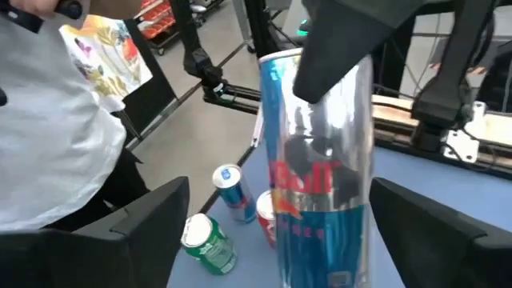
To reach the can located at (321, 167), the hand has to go right.
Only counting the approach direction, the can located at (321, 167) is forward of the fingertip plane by 1 centimetre.
